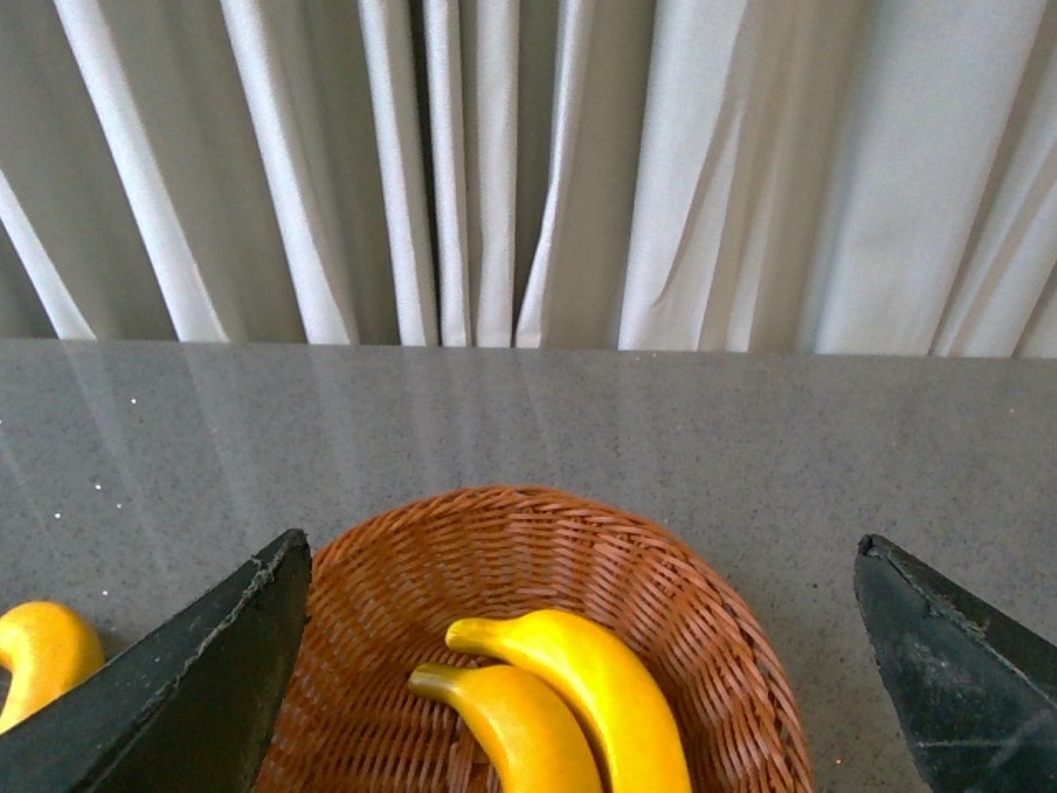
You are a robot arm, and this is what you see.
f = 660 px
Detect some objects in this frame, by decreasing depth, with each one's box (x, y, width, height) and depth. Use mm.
white curtain: [0, 0, 1057, 357], 525 mm
brown woven basket: [258, 487, 555, 306], 344 mm
yellow banana: [0, 601, 104, 133], 316 mm
yellow banana: [446, 610, 246, 183], 258 mm
yellow banana: [410, 662, 193, 131], 256 mm

